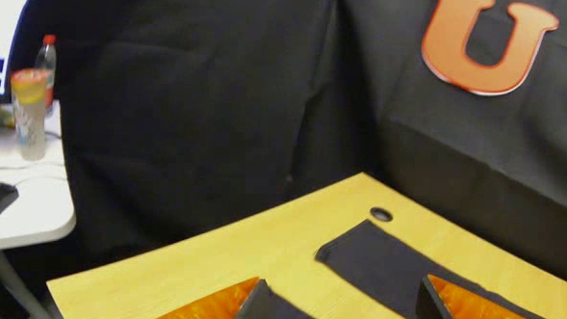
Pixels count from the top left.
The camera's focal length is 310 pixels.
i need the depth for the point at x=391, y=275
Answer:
407 mm
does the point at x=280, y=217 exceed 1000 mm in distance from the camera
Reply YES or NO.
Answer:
NO
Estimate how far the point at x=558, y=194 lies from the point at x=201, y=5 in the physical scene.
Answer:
990 mm
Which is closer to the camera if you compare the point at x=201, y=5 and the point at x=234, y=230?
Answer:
The point at x=234, y=230
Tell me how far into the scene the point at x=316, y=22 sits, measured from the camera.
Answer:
781 mm
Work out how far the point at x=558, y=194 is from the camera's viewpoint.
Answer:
451 mm
